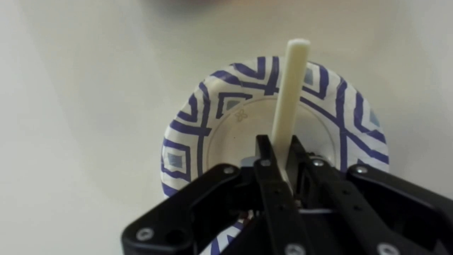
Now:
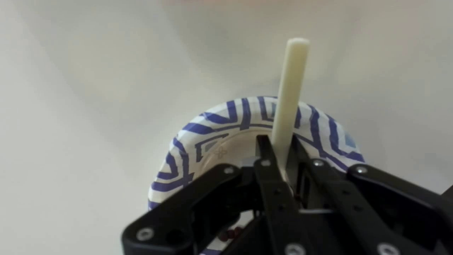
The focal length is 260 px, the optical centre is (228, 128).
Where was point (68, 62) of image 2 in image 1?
[55, 61]
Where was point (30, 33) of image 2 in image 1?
[29, 30]
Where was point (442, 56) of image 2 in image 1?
[408, 117]
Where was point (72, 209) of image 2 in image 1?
[32, 192]
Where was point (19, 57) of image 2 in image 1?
[16, 49]
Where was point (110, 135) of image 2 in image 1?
[79, 131]
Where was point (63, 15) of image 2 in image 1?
[59, 19]
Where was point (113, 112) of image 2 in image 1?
[86, 111]
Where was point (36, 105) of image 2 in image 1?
[21, 93]
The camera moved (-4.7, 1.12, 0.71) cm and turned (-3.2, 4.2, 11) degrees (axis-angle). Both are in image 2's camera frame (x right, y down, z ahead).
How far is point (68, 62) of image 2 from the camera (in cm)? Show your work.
Same point in image 1: (55, 61)
Lens distortion: small
Corrected for the turn = (55, 61) rotated by (3.2, -4.2, -11) degrees = (12, 80)
Parallax in x = 12 - 68 = -56 px
Pixels from centre = 12 - 228 = -216 px
Depth = (focal length × move right - pixels from centre × move ahead) / parallax = (260 × (-4.7) - (-216) × 0.71) / (-56) = (-1222 - (-153.36)) / (-56) = -1068.64 / (-56) = 19.1 cm
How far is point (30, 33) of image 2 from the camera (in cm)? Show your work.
Same point in image 1: (29, 30)
Lens distortion: small
Corrected for the turn = (29, 30) rotated by (3.2, -4.2, -11) degrees = (-26, 52)
Parallax in x = -26 - 30 = -56 px
Pixels from centre = -26 - 228 = -254 px
Depth = (focal length × move right - pixels from centre × move ahead) / parallax = (260 × (-4.7) - (-254) × 0.71) / (-56) = (-1222 - (-180.34)) / (-56) = -1041.66 / (-56) = 18.6 cm
